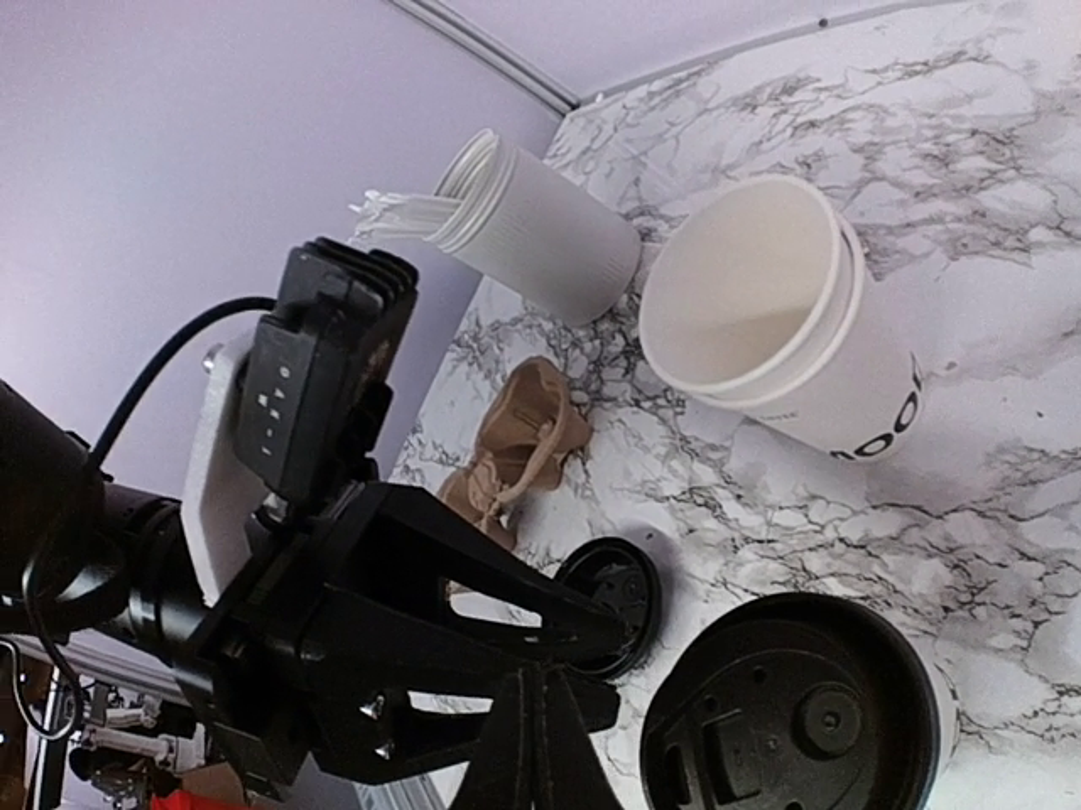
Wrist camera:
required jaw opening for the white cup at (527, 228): 9.7 centimetres
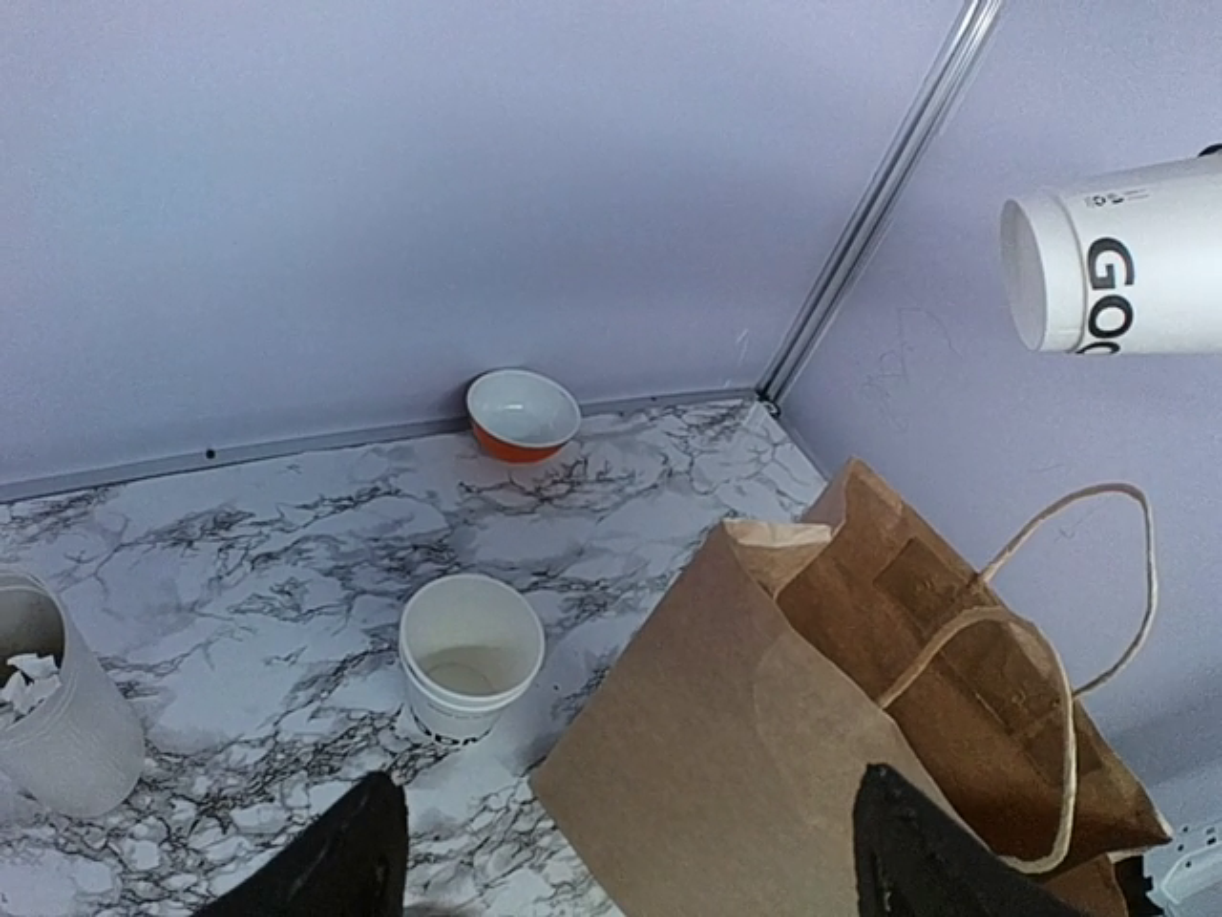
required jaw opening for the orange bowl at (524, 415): 11.2 centimetres
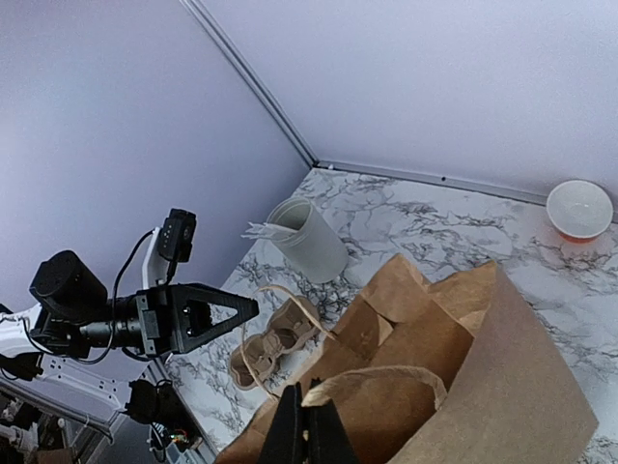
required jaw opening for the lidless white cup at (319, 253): 9.6 centimetres
